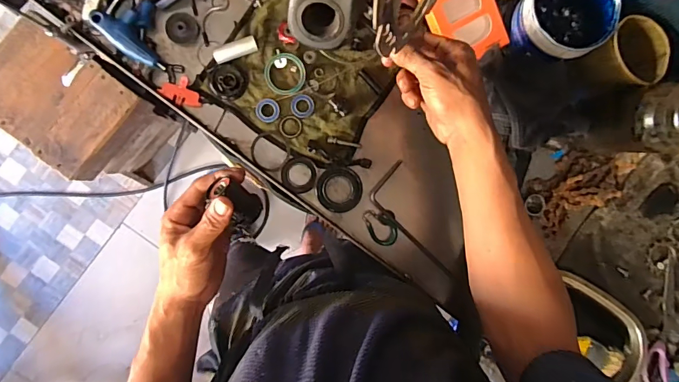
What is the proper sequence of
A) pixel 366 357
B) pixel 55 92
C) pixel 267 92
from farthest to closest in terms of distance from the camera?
pixel 55 92 → pixel 267 92 → pixel 366 357

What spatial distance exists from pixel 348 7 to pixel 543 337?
1.112 ft

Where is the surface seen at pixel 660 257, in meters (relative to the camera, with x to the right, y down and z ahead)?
(0.468, 0.097, 0.612)

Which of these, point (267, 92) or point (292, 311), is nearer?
point (292, 311)

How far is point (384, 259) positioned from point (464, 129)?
22.5 centimetres

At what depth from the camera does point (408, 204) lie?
581 mm

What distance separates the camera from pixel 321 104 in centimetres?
55.4

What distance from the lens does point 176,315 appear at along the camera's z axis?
41.7 centimetres

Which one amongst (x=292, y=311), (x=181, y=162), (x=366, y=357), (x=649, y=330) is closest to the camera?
(x=366, y=357)

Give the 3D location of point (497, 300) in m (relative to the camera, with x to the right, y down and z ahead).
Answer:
(0.159, 0.110, 0.424)

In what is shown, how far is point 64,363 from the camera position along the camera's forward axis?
137.4cm

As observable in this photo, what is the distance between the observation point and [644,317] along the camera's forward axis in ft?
1.989

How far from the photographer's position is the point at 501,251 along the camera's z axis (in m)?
0.422

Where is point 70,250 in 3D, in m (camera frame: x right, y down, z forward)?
(-0.863, 0.192, 1.348)

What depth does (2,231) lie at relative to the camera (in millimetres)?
1307

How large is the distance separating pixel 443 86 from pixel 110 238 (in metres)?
1.285

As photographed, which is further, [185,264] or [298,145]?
[298,145]

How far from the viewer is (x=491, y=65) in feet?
1.658

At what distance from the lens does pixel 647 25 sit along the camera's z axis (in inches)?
19.05

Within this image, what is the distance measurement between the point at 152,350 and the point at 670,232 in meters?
0.698

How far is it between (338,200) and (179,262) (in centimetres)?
22.6

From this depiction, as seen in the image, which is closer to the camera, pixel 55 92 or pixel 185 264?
pixel 185 264

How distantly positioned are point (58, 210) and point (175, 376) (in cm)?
118.1
